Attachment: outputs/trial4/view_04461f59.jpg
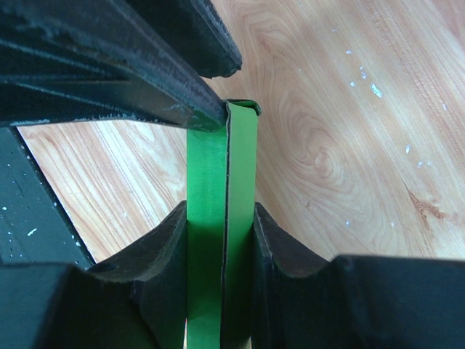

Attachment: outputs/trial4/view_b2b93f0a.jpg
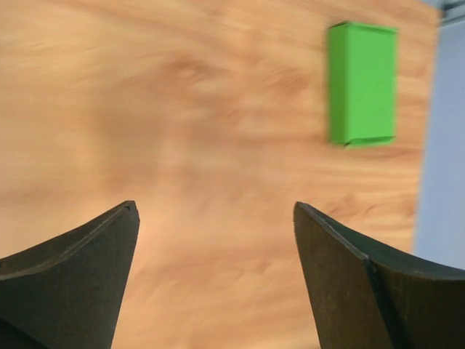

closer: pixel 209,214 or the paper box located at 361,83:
pixel 209,214
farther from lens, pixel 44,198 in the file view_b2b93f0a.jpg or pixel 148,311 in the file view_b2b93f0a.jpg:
pixel 148,311 in the file view_b2b93f0a.jpg
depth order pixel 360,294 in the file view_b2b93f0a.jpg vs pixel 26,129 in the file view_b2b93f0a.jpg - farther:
pixel 26,129 in the file view_b2b93f0a.jpg
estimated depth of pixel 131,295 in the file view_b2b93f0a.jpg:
26 cm
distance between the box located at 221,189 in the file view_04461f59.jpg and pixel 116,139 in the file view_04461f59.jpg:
13 cm
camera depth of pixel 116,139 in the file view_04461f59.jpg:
20 cm
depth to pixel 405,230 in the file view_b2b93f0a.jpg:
46 cm
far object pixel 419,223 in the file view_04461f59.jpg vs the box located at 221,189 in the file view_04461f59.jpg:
pixel 419,223 in the file view_04461f59.jpg
